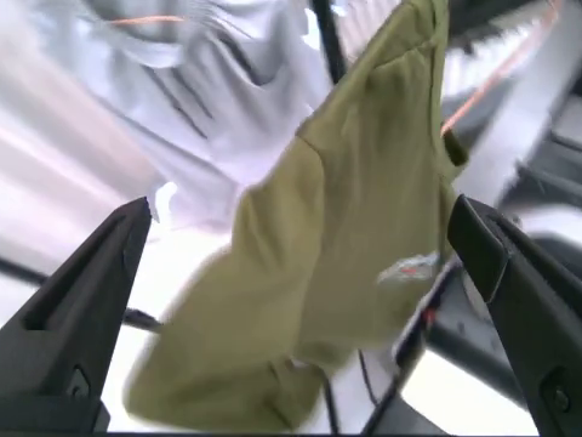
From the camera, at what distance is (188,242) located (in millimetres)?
1484

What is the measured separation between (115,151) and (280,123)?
87.9cm

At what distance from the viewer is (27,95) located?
102.3 centimetres

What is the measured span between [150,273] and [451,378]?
4.243ft

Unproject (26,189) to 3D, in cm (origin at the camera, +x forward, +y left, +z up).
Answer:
(115.9, 81.8, 8.8)

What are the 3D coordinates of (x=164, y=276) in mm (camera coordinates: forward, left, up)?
(1447, 475, -216)

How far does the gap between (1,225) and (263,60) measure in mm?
1081

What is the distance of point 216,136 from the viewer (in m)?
0.735

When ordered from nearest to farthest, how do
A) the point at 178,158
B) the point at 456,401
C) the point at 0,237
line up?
the point at 456,401
the point at 178,158
the point at 0,237

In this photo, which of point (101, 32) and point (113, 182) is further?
point (113, 182)

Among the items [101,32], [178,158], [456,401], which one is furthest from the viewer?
[178,158]

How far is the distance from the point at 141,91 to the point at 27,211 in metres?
0.842

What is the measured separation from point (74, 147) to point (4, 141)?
193mm

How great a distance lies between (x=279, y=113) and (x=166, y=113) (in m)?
0.196

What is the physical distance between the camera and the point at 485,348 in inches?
15.54

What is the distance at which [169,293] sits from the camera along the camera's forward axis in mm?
1402

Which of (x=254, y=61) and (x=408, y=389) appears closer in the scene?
(x=408, y=389)

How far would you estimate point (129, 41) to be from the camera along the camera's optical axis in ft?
1.776

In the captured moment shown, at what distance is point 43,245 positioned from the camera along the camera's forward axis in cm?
130.0

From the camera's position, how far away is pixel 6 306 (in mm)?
1261

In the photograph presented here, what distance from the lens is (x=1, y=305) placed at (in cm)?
125.7

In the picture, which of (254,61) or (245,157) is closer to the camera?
(254,61)

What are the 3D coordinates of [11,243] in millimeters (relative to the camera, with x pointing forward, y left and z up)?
(1204, 899, -80)
